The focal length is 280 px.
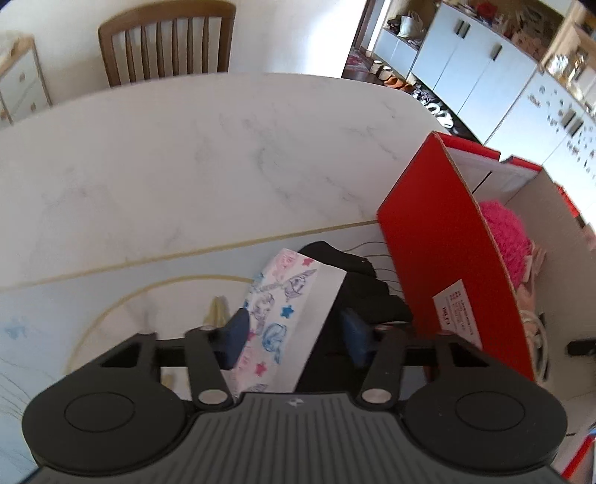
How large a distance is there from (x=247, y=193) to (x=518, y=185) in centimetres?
31.2

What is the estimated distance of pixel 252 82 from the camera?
13.86 inches

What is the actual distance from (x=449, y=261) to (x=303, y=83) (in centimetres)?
34.3

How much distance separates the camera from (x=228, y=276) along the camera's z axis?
0.679ft

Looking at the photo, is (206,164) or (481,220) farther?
(206,164)

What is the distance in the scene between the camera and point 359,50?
2397mm

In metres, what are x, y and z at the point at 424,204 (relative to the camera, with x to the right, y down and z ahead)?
(0.095, -0.031, 0.189)

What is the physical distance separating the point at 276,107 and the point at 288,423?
35.1 centimetres

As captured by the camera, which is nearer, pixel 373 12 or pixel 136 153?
pixel 136 153

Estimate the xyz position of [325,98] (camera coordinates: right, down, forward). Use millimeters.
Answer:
(43, -213, 361)

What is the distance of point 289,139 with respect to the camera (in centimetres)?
29.8

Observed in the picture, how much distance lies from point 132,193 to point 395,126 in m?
0.351

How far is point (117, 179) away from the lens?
0.757 feet

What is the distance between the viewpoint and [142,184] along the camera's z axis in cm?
23.4

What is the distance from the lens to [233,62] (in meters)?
0.911

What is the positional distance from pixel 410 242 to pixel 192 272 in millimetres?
173

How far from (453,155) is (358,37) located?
306.5 centimetres

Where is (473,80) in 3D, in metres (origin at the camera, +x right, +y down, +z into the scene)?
(1.308, -1.213, 1.470)

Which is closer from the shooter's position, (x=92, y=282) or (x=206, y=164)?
(x=92, y=282)

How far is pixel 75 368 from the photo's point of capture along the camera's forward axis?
0.144 metres

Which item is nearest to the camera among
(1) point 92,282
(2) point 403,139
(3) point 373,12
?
(1) point 92,282

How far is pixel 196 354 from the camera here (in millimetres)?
77

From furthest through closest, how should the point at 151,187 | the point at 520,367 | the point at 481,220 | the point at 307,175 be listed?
the point at 307,175
the point at 151,187
the point at 481,220
the point at 520,367
